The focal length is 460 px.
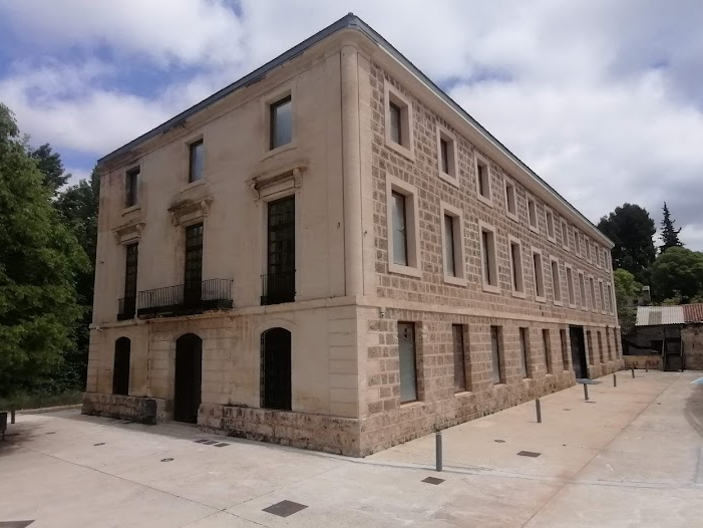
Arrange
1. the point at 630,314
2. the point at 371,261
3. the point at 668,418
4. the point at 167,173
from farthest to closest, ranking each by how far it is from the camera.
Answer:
the point at 630,314, the point at 167,173, the point at 668,418, the point at 371,261

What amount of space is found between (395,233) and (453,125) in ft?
19.0

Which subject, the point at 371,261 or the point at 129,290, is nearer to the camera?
the point at 371,261

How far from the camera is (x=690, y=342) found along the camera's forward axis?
34233 mm

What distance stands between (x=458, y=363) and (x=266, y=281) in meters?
6.60

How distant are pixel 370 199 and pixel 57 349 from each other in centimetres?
730

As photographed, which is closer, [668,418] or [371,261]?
[371,261]

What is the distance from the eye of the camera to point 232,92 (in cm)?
1428

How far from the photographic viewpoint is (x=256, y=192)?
521 inches

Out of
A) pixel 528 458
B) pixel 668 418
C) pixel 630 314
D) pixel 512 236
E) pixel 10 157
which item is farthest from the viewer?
pixel 630 314

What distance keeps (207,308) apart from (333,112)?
649cm

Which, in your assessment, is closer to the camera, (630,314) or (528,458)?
(528,458)

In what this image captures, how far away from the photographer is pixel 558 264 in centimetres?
2461

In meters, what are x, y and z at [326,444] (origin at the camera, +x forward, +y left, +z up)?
(10.42, 0.56, -4.05)

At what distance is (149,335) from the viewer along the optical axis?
15.9 m

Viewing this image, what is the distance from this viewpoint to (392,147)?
41.3 feet

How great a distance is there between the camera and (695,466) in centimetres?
851

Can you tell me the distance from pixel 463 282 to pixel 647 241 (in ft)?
226

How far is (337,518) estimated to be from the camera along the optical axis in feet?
20.9

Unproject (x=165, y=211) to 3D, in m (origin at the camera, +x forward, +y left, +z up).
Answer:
(16.31, 6.50, 1.85)

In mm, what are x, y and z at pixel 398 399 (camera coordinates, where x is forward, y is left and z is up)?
(11368, -1165, -3316)

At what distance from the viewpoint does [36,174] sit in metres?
5.83

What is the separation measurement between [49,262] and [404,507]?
6.09 meters
